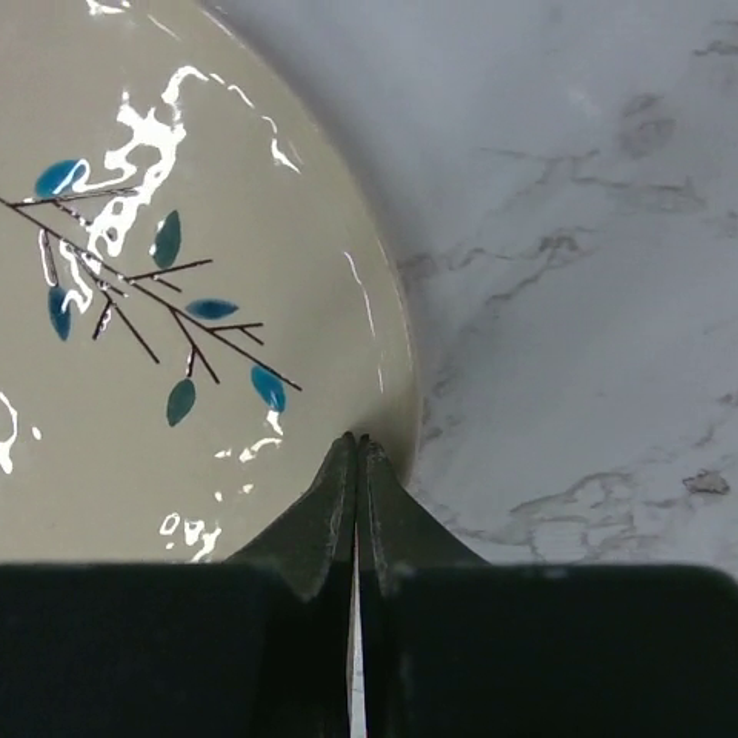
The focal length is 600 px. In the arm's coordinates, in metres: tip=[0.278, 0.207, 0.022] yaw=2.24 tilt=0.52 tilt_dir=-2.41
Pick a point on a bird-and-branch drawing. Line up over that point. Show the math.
Bird-and-branch drawing: pixel (196, 319)
Spot straight below the gripper: (360, 439)
Error right in the image ≈ -0.039 m
Error up in the image ≈ 0.033 m
Image right, in the arm's axes = (cos(yaw), sin(yaw)) = (cos(2.24), sin(2.24)) = (-0.620, 0.784)
Image up, in the arm's axes = (-sin(yaw), cos(yaw)) = (-0.784, -0.620)
Move = error right × image right + error up × image up = -0.039 × (-0.620, 0.784) + 0.033 × (-0.784, -0.620) = (-0.002, -0.051) m
Goal = tip + move = (0.278, 0.207) + (-0.002, -0.051) = (0.276, 0.156) m
Distance to move = √((-0.002)² + (-0.051)²) = 0.051 m
Lined up before the move (within 0.02 m)? 0.051 ≥ 0.02, so no
